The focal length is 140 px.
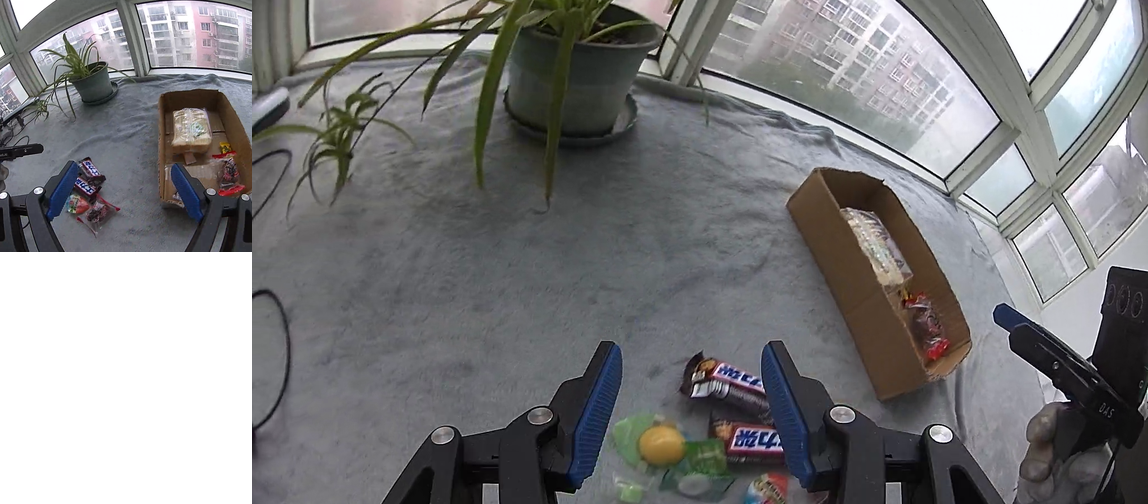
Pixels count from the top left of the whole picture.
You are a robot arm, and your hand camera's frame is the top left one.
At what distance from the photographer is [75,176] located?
98mm

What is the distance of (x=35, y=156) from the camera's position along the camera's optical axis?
372mm

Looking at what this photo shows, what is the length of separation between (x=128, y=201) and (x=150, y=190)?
4.6cm

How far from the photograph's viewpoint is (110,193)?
244 mm

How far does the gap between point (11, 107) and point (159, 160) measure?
0.956 metres

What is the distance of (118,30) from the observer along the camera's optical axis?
1.447 ft

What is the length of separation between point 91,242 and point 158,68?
1.968 ft

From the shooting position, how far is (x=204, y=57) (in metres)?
0.418

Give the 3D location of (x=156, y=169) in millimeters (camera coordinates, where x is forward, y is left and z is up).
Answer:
(258, -61, -86)

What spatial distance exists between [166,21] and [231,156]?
46.8 cm

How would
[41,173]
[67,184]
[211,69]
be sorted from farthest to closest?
[211,69]
[41,173]
[67,184]

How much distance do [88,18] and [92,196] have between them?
2.009 feet

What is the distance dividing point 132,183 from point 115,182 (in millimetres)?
35

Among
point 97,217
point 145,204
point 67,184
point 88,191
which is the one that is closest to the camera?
point 67,184

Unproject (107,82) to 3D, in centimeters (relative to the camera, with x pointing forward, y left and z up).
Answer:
(45.8, 6.4, 15.3)

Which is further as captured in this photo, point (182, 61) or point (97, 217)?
point (182, 61)

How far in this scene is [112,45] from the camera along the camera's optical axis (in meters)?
0.502

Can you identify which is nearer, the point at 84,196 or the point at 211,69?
the point at 84,196

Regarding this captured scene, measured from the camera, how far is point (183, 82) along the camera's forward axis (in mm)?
447

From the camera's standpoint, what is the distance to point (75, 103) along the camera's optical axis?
52.8 cm

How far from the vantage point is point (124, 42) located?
480mm

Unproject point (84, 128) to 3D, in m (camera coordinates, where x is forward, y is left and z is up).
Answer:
(0.402, 0.127, -0.009)

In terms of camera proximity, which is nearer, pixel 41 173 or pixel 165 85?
pixel 41 173
